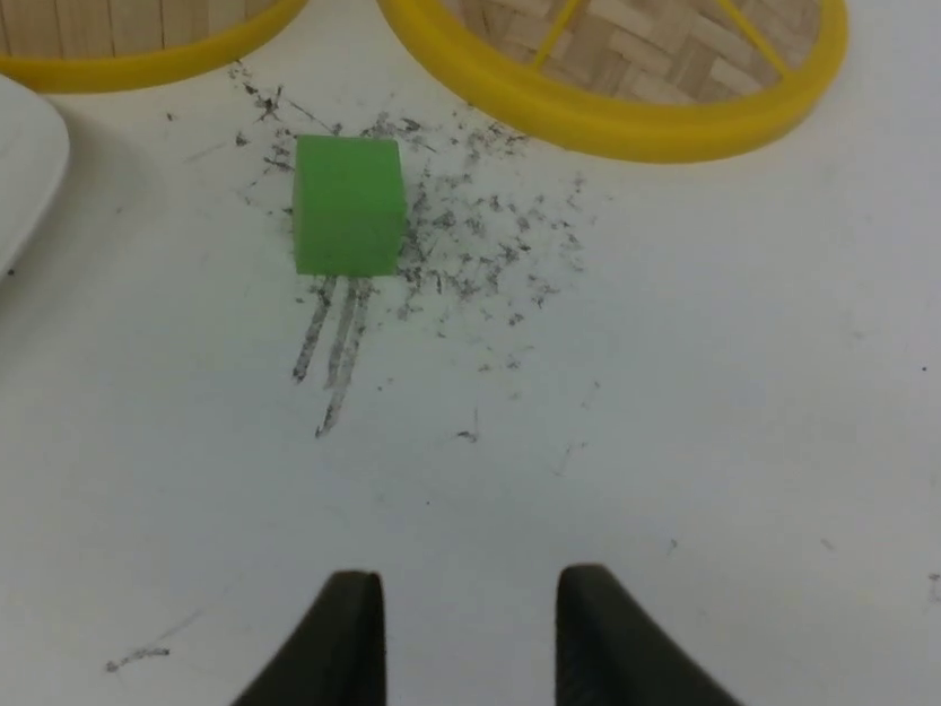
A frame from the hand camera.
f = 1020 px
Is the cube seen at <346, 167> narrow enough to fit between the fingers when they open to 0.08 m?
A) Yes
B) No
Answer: A
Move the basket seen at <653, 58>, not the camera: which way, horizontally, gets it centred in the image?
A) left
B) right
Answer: A
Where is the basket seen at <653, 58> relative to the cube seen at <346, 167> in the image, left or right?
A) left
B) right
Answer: B
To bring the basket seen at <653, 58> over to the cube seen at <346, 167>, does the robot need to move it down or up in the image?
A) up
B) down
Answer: B
